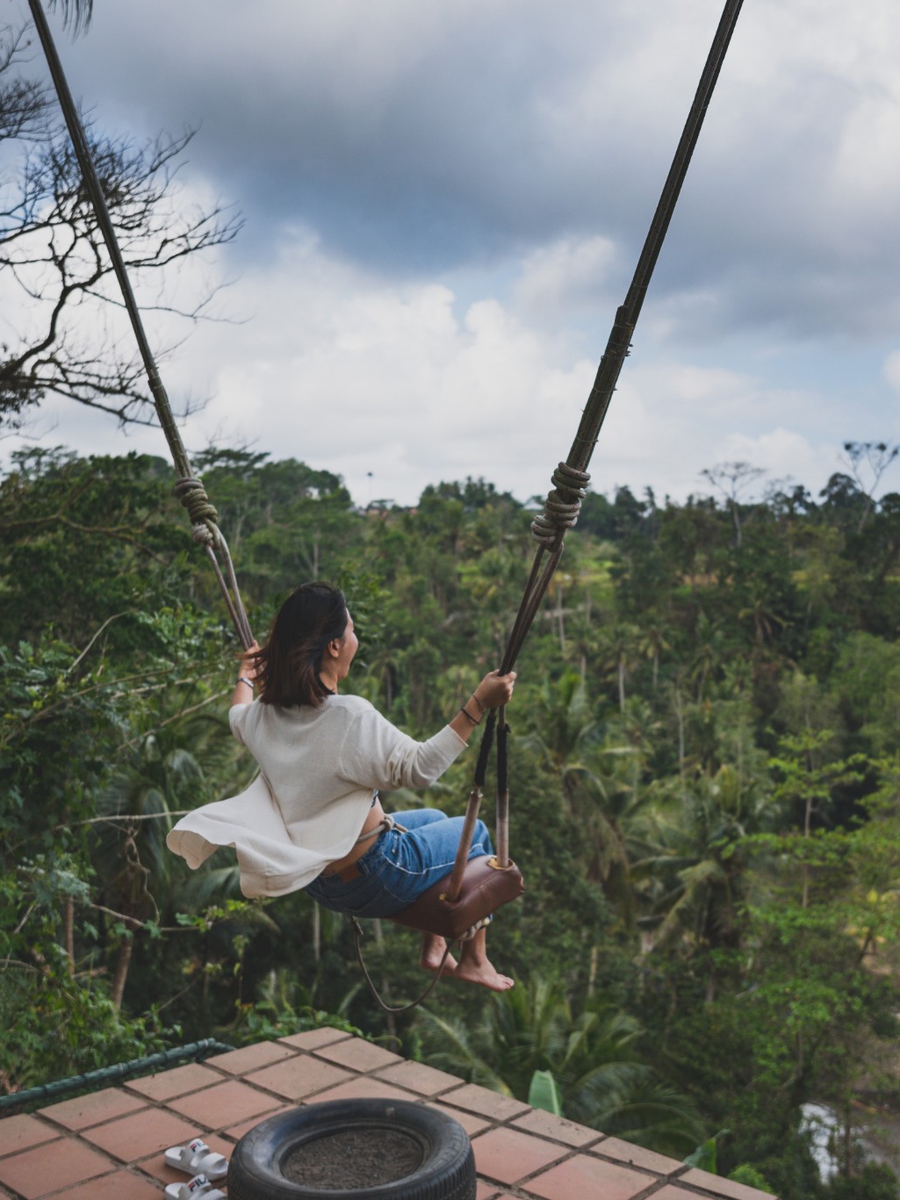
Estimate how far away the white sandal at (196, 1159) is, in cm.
290.0
